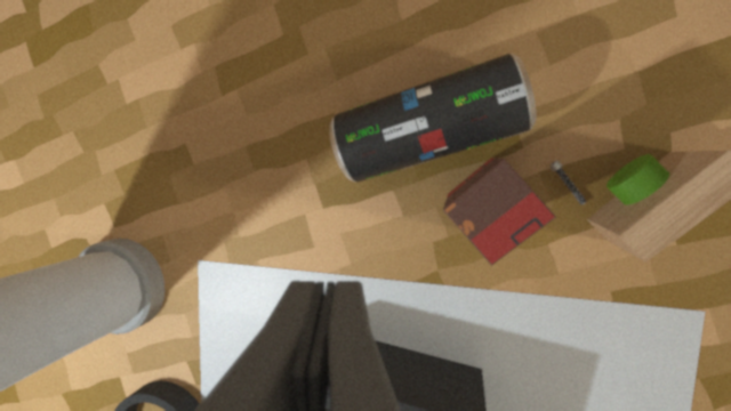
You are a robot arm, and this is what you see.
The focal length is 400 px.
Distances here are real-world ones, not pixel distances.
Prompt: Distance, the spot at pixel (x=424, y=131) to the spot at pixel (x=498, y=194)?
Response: 2.9 inches.

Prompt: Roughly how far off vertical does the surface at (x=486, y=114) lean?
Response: 69°.

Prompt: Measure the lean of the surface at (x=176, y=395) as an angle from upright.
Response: 0°.

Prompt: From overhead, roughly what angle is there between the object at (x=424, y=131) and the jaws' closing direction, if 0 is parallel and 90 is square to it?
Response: 17°.

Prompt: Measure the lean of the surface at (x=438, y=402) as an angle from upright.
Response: 0°.

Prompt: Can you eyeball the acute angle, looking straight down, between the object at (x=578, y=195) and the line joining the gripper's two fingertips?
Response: 52°.

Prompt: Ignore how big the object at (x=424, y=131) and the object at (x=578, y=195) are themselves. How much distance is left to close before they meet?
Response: 1.3 inches.

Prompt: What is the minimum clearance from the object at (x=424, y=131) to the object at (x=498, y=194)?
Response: 0.4 inches.

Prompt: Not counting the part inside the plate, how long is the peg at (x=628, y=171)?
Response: 0.6 inches.

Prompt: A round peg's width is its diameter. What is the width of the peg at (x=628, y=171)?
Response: 1.2 inches.

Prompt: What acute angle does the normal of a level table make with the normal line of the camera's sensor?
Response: 15°.

